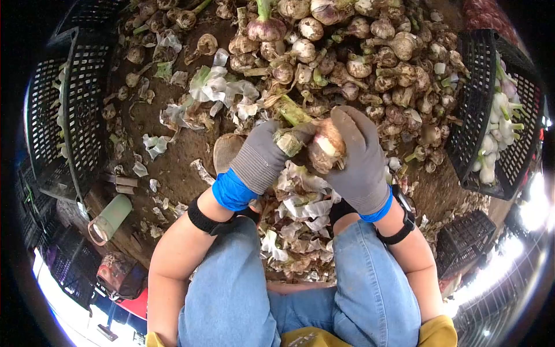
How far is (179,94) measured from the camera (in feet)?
1.102

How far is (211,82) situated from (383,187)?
342mm

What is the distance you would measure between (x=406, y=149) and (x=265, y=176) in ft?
1.632

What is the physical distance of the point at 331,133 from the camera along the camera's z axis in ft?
0.623

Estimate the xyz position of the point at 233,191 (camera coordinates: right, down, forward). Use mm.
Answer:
(-59, 22, 194)

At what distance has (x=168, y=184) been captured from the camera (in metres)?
0.463

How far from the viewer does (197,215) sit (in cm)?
19.7

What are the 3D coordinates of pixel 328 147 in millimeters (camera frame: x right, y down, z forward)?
(48, -27, 192)

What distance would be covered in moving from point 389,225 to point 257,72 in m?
0.346

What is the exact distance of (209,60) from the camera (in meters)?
0.301

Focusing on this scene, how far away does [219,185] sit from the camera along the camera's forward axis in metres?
0.198

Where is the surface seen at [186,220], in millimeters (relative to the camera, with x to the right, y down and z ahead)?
(-128, 62, 197)

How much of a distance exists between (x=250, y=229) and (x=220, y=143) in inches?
7.44

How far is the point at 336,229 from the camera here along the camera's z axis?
0.350 meters

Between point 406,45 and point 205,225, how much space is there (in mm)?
441

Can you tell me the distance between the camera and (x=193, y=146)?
15.96 inches

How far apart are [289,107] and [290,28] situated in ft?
0.616

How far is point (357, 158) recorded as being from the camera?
18.1cm
